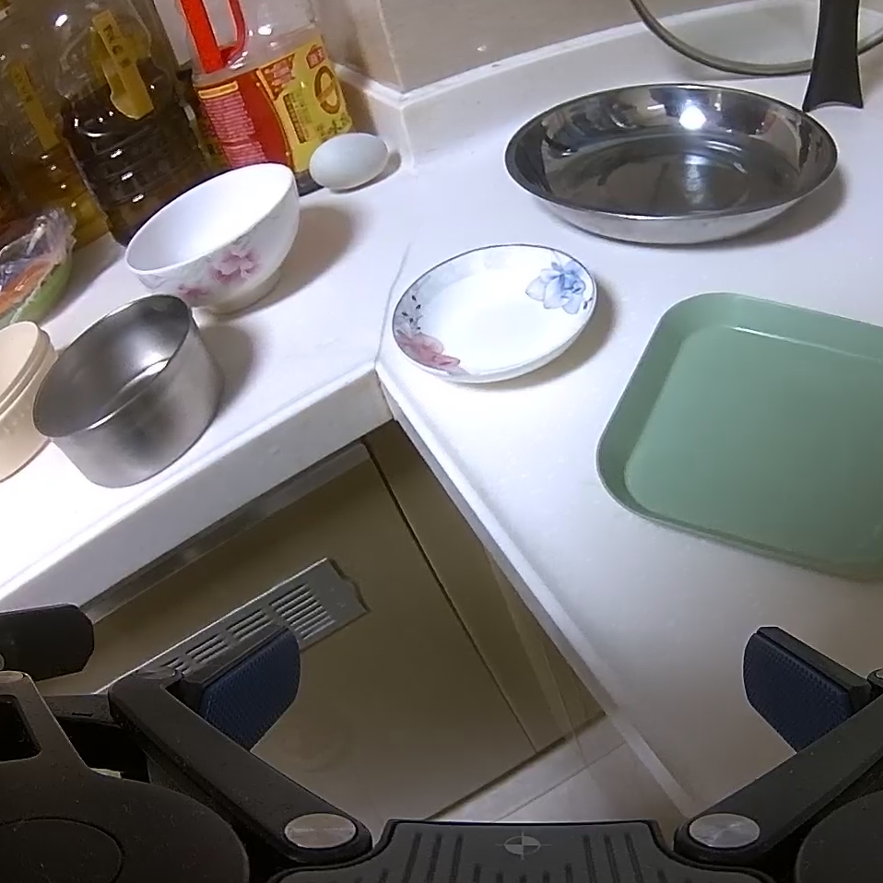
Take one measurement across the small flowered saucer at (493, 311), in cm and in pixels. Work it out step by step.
True size ≈ 10.4 cm
Opposite edges: (391, 324), (596, 304)
Size in the image = √((596 - 391)² + (324 - 304)²) = 206 px
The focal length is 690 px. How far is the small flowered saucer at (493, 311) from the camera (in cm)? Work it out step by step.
Distance from the camera = focal length · true size / size in the image = 690 · 10.4 / 206 = 34.8 cm
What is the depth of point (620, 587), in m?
0.25
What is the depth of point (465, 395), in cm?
32.8
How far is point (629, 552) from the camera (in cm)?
26.1
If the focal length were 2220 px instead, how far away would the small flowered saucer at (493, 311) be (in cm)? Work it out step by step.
Distance from the camera = focal length · true size / size in the image = 2220 · 10.4 / 206 = 112.1 cm
